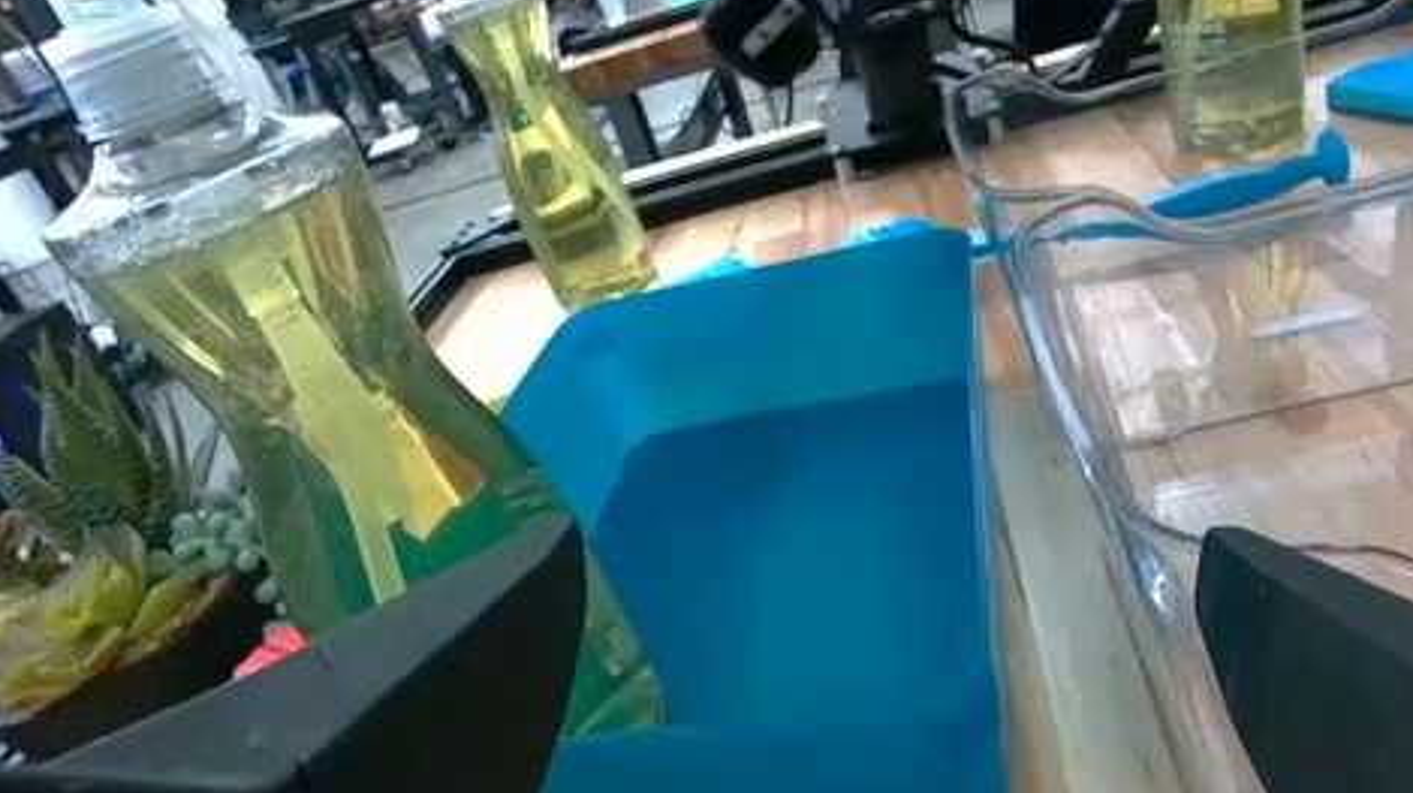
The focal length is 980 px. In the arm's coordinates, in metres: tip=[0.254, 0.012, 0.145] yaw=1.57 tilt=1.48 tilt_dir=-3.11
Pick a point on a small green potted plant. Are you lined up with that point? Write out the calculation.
Small green potted plant: at (115, 619)
Spot straight below the gripper: below the picture
Error right in the picture ≈ -0.279 m
Error up in the picture ≈ 0.172 m
Picture right, in the arm's axes = (cos(yaw), sin(yaw)) = (cos(1.57), sin(1.57)) = (0.001, 1.000)
Picture up, in the arm's axes = (-sin(yaw), cos(yaw)) = (-1.000, 0.001)
Move = error right × picture right + error up × picture up = -0.279 × (0.001, 1.000) + 0.172 × (-1.000, 0.001) = (-0.172, -0.279) m
Goal = tip + move = (0.254, 0.012) + (-0.172, -0.279) = (0.082, -0.267) m
Distance to move = √((-0.172)² + (-0.279)²) = 0.328 m
Lined up (within 0.02 m)? 0.328 ≥ 0.02, so no
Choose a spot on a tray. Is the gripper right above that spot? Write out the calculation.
Tray: at (745, 411)
Spot straight below the gripper: below the picture
Error right in the picture ≈ -0.086 m
Error up in the picture ≈ 0.332 m
Picture right, in the arm's axes = (cos(yaw), sin(yaw)) = (cos(1.57), sin(1.57)) = (0.001, 1.000)
Picture up, in the arm's axes = (-sin(yaw), cos(yaw)) = (-1.000, 0.001)
Move = error right × picture right + error up × picture up = -0.086 × (0.001, 1.000) + 0.332 × (-1.000, 0.001) = (-0.332, -0.086) m
Goal = tip + move = (0.254, 0.012) + (-0.332, -0.086) = (-0.078, -0.074) m
Distance to move = √((-0.332)² + (-0.086)²) = 0.343 m
Lined up (within 0.02 m)? 0.343 ≥ 0.02, so no
